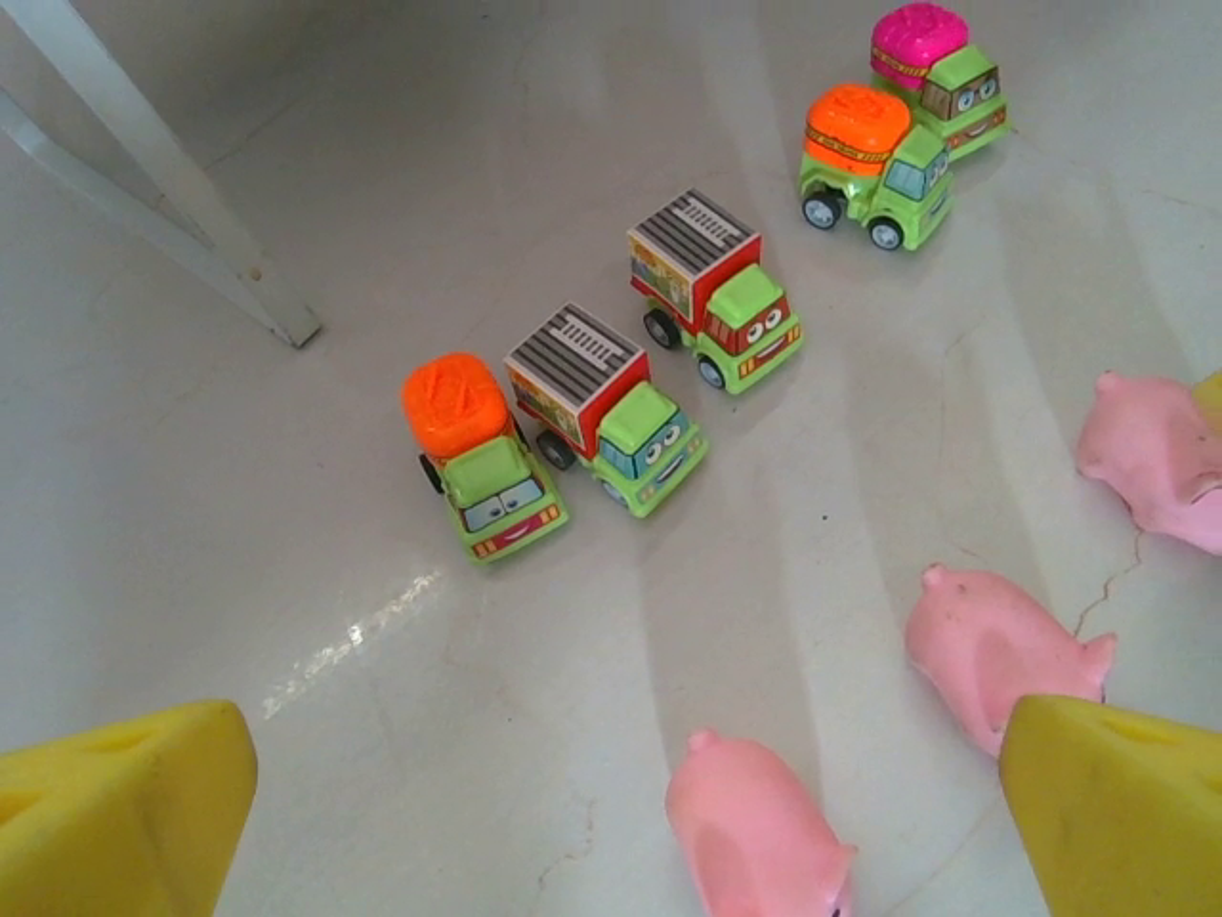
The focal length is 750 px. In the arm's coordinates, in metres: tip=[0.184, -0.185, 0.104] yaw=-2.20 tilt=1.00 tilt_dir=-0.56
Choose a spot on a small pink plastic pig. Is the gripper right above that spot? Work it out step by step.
Small pink plastic pig: at (766, 858)
Spot straight below the gripper: (663, 805)
Offset right in the picture: about 0.020 m
Offset up in the picture: about -0.010 m
Picture right, in the arm's axes = (cos(yaw), sin(yaw)) = (cos(-2.20), sin(-2.20)) = (-0.589, -0.808)
Picture up, in the arm's axes = (-sin(yaw), cos(yaw)) = (0.808, -0.589)
Move = offset right * picture right + offset up * picture up = 0.020 * (-0.589, -0.808) + (-0.010) * (0.808, -0.589) = (-0.020, -0.010) m
Target = tip + move = (0.184, -0.185) + (-0.020, -0.010) = (0.164, -0.195) m
Length of the move = sqrt((-0.020)^2 + (-0.010)^2) = 0.022 m
Lined up (within 0.02 m)? 0.022 >= 0.02, so no
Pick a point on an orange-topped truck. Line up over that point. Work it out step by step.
Orange-topped truck: at (478, 459)
Spot straight below the gripper: (663, 805)
Offset right in the picture: about -0.043 m
Offset up in the picture: about 0.080 m
Picture right, in the arm's axes = (cos(yaw), sin(yaw)) = (cos(-2.20), sin(-2.20)) = (-0.589, -0.808)
Picture up, in the arm's axes = (-sin(yaw), cos(yaw)) = (0.808, -0.589)
Move = offset right * picture right + offset up * picture up = -0.043 * (-0.589, -0.808) + 0.080 * (0.808, -0.589) = (0.090, -0.012) m
Target = tip + move = (0.184, -0.185) + (0.090, -0.012) = (0.274, -0.197) m
Length of the move = sqrt(0.090^2 + (-0.012)^2) = 0.091 m
Already lined up (within 0.02 m)? 0.091 >= 0.02, so no
